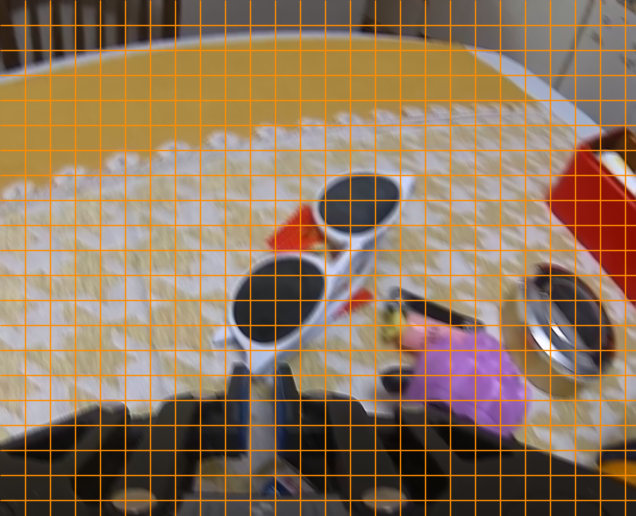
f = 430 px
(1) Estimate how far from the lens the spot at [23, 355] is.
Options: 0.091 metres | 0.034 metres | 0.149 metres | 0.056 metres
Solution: 0.149 metres
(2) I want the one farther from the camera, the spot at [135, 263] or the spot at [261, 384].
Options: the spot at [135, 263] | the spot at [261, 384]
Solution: the spot at [135, 263]
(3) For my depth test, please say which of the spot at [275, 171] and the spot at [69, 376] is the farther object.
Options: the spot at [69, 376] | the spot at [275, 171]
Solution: the spot at [275, 171]
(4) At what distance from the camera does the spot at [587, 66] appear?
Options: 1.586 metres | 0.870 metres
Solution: 1.586 metres
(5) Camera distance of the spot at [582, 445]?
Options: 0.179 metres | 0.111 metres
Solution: 0.179 metres
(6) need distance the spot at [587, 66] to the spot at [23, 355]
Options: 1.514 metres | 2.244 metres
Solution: 2.244 metres
